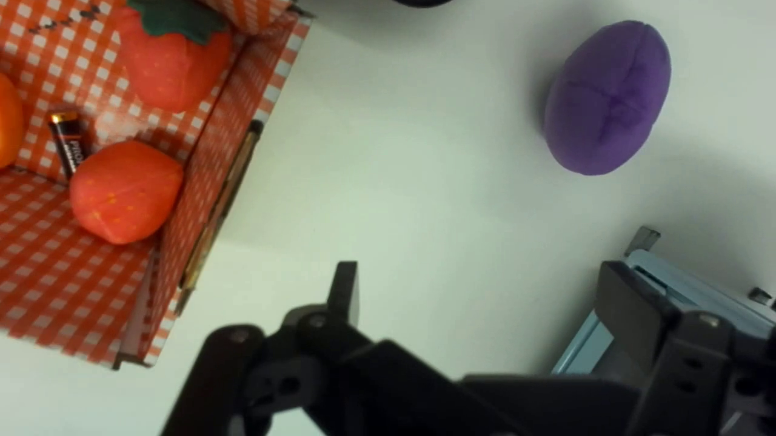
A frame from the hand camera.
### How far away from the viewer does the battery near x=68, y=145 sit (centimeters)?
24.0

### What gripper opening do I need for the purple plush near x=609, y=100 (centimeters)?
5.8

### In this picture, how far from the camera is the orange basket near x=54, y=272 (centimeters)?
21.7

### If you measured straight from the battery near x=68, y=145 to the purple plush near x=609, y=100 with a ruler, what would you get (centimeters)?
29.1

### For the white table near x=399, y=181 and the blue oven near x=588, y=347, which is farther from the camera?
blue oven

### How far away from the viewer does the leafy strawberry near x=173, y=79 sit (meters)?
0.204

